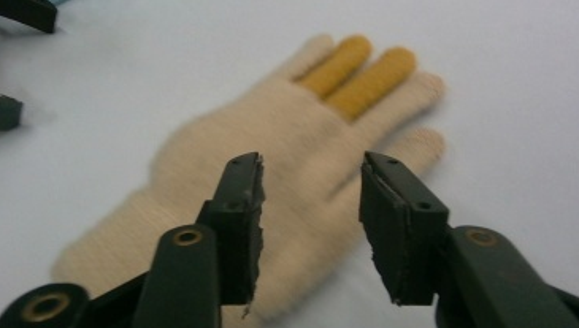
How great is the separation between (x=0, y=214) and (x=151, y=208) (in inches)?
3.18

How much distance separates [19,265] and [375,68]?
204mm

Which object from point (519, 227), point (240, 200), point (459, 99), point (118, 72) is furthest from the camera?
point (118, 72)

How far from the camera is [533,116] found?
0.18 meters

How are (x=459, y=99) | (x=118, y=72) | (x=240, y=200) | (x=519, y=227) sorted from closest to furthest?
(x=240, y=200), (x=519, y=227), (x=459, y=99), (x=118, y=72)

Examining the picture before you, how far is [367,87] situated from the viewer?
188 mm

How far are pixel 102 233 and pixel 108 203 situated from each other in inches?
0.69

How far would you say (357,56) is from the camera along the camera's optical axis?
0.20 metres

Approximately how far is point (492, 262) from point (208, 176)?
0.13m

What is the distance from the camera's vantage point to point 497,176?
0.529 ft

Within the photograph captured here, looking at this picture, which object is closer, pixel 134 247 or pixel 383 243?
pixel 383 243

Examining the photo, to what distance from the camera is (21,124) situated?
204mm

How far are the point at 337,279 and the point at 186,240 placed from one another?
8.9 centimetres

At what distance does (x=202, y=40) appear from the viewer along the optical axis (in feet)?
0.77

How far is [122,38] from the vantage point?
0.24 meters

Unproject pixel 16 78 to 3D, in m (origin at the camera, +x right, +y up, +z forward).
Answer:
(-0.185, 0.058, 0.228)

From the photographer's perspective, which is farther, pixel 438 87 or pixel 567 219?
pixel 438 87

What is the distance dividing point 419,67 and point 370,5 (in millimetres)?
67

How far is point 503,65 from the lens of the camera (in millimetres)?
199

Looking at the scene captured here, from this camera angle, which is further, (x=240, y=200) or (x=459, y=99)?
(x=459, y=99)

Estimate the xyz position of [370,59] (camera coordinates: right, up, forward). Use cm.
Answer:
(4.9, 6.4, 21.2)

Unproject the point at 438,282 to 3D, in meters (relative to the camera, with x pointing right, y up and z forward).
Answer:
(0.031, -0.025, 0.073)

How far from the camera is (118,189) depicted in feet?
0.58
